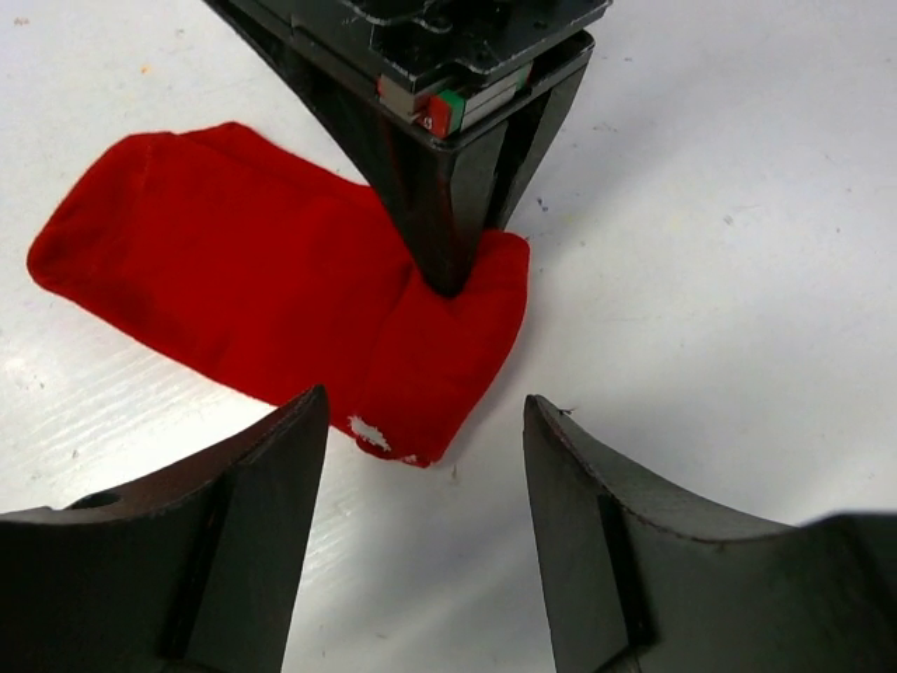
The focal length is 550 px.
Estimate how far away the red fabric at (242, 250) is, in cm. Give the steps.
Real size ≈ 16.9 cm
Edge pixels: (84, 176), (498, 370)
Apparent size = sqrt((498 - 84)^2 + (370 - 176)^2) = 457 px
Depth = focal length * real size / apparent size = 550 * 16.9 / 457 = 20.3 cm
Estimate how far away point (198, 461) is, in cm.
9.3
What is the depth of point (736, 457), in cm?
20.1
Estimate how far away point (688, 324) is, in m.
0.210
